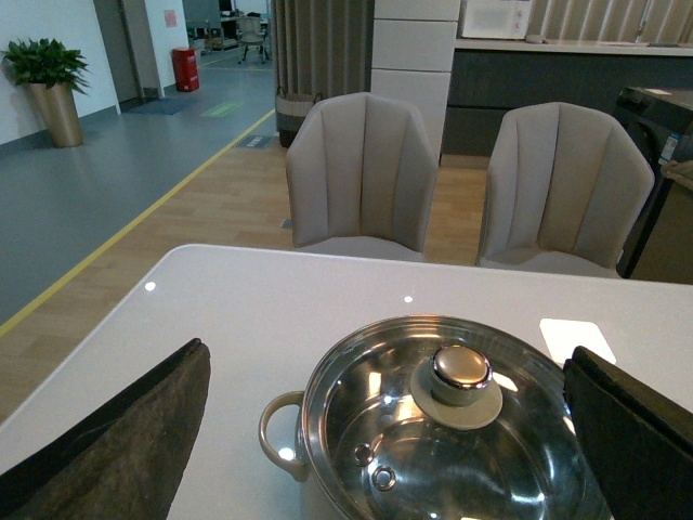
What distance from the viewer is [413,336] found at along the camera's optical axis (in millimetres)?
427

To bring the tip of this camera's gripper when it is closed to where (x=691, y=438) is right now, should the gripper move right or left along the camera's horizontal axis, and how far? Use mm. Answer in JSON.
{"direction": "right", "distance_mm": 47}

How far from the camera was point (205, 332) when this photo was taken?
2.127 ft

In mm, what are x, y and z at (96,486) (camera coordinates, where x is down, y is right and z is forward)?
(32, -36, 62)

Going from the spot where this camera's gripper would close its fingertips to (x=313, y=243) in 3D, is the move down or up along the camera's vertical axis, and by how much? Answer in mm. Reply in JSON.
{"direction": "up", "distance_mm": 99}

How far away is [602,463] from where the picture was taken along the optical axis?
87 mm

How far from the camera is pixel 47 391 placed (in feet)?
1.783

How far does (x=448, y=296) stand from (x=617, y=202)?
0.869 metres

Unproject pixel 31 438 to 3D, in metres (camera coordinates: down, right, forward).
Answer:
(0.196, -0.355, 0.486)

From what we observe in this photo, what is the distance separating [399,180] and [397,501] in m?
1.118

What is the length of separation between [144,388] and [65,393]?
1.891 feet

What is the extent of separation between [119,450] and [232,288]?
27.44 inches

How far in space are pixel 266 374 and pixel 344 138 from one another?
99.1 cm

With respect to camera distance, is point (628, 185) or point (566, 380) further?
point (628, 185)

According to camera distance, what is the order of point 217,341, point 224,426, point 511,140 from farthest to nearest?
point 511,140 → point 217,341 → point 224,426

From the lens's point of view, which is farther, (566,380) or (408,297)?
(408,297)

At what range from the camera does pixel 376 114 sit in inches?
53.91

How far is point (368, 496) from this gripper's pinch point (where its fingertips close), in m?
0.332

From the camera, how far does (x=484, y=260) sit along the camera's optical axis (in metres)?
1.341

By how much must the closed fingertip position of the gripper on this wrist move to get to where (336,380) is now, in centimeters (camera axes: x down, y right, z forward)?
(8.1, -1.7, 28.3)

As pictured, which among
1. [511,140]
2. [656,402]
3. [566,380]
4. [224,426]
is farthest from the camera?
[511,140]

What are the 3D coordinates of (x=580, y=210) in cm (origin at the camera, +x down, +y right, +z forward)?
(-17.0, 72.9, 132.7)

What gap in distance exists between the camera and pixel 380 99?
54.07 inches

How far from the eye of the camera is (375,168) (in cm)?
141.7

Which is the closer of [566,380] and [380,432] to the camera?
[566,380]

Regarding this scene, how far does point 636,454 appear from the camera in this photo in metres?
0.079

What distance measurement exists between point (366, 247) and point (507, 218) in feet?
1.482
